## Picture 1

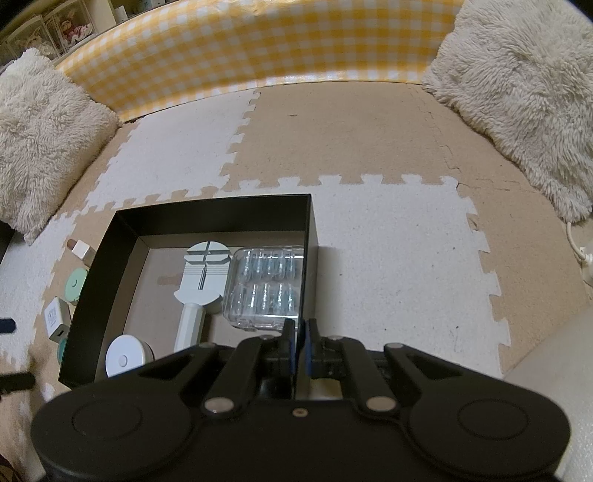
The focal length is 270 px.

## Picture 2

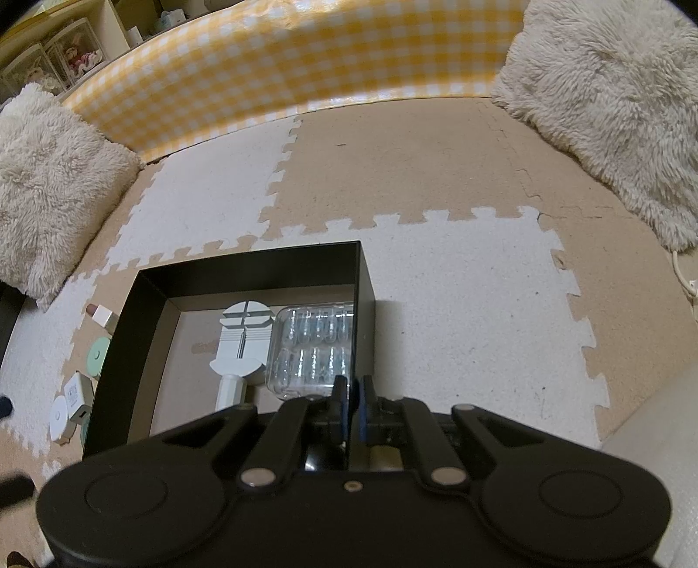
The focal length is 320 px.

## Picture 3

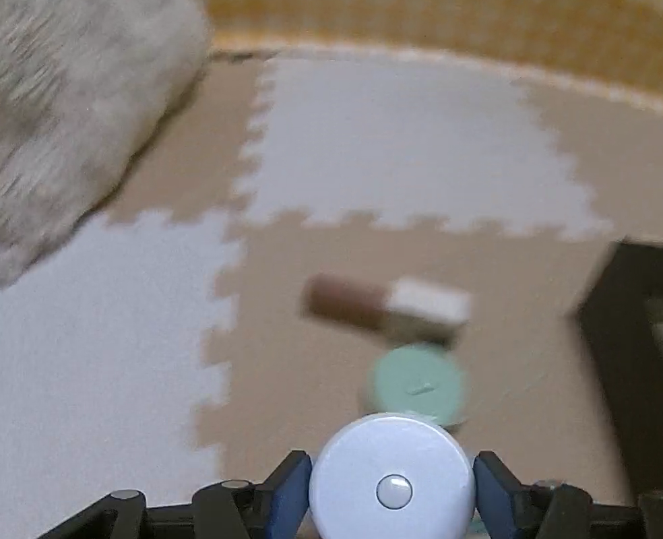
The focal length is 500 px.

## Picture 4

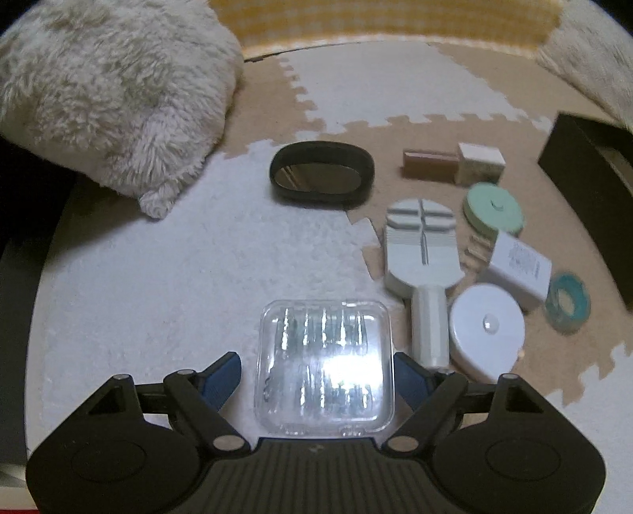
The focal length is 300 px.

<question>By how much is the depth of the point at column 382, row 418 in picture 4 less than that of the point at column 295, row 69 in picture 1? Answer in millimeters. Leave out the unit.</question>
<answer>299</answer>
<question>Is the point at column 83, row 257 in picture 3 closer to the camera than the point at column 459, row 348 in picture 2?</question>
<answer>nope</answer>
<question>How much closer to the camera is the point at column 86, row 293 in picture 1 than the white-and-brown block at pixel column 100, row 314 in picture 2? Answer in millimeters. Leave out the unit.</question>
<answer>91</answer>
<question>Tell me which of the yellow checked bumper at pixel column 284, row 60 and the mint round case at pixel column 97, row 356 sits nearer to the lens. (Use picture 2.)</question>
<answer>mint round case</answer>
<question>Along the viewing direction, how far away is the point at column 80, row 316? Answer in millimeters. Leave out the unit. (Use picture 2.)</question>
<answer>336</answer>
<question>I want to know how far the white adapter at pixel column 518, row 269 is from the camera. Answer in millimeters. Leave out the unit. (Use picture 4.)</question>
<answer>153</answer>
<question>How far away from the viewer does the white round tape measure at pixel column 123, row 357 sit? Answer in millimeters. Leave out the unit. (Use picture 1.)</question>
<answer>200</answer>
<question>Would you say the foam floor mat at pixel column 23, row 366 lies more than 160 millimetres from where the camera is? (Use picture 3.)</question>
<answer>yep</answer>
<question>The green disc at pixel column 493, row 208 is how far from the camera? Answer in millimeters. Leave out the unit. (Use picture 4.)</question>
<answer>187</answer>
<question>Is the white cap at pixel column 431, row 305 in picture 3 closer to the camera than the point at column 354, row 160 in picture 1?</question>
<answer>yep</answer>
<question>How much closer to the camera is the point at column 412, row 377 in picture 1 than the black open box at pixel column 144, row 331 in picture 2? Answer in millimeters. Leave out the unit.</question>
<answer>176</answer>
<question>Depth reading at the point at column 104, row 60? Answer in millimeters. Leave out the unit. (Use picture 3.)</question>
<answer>308</answer>
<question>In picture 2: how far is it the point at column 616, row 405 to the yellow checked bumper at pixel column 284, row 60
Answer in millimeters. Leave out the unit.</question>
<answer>568</answer>
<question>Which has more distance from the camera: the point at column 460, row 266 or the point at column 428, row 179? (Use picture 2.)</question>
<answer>point at column 428, row 179</answer>
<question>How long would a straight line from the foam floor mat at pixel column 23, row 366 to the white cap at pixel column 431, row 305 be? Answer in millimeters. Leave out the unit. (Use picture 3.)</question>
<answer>235</answer>
